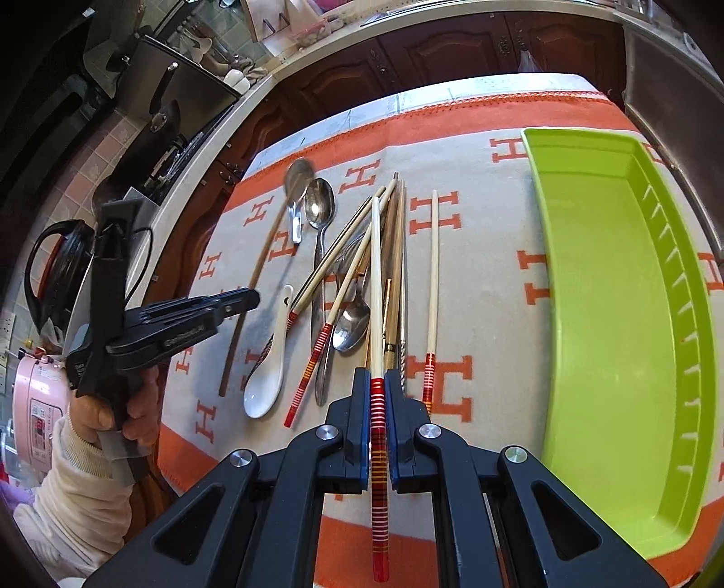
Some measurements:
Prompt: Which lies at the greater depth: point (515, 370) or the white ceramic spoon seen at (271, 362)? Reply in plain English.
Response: The white ceramic spoon seen at (271, 362), I'd say.

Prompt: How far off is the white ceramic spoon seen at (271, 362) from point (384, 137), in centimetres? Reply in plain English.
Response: Estimated: 30.0 cm.

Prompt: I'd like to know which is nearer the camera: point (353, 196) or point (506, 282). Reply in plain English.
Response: Point (506, 282), I think.

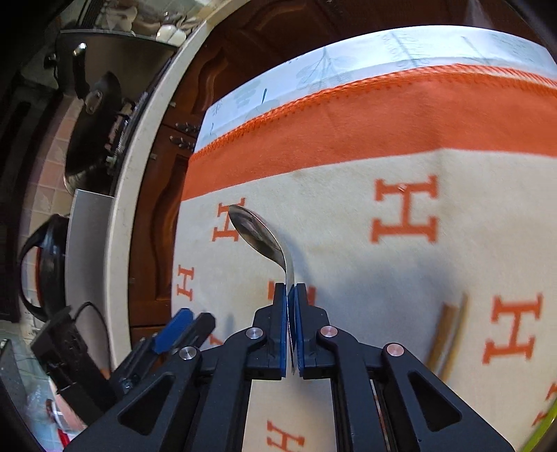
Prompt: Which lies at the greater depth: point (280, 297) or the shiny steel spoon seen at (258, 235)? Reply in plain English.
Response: The shiny steel spoon seen at (258, 235), I'd say.

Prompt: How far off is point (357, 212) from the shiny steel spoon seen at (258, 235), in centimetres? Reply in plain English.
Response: Estimated: 8.2 cm.

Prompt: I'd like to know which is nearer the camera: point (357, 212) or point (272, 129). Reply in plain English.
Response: Point (357, 212), I think.

